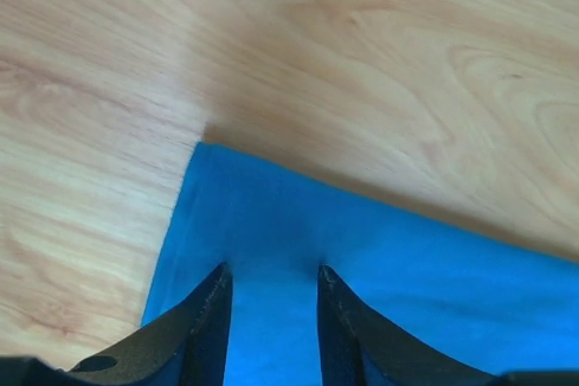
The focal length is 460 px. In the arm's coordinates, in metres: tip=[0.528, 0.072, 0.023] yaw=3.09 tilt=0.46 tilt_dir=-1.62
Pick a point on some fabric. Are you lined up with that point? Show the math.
Fabric: pixel (499, 306)
Where the gripper would land: (273, 265)
Offset right in the image ≈ 0.080 m
Offset up in the image ≈ -0.017 m
Image right, in the arm's axes = (cos(yaw), sin(yaw)) = (cos(3.09), sin(3.09)) = (-0.999, 0.052)
Image up, in the arm's axes = (-sin(yaw), cos(yaw)) = (-0.052, -0.999)
Move = offset right · image right + offset up · image up = 0.080 · (-0.999, 0.052) + (-0.017) · (-0.052, -0.999) = (-0.079, 0.021) m
Goal = tip + move = (0.528, 0.072) + (-0.079, 0.021) = (0.449, 0.093) m
Length of the move = √((-0.079)² + 0.021²) = 0.082 m
Lined up (within 0.02 m)? 0.082 ≥ 0.02, so no
